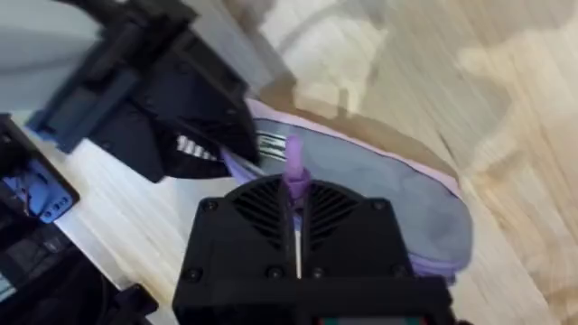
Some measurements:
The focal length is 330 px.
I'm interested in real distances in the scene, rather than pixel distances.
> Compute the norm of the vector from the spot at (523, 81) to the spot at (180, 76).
about 247 mm
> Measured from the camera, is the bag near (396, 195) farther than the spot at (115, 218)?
no
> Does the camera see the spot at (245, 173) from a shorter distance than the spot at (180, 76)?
no
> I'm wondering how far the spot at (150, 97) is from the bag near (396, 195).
about 174 mm
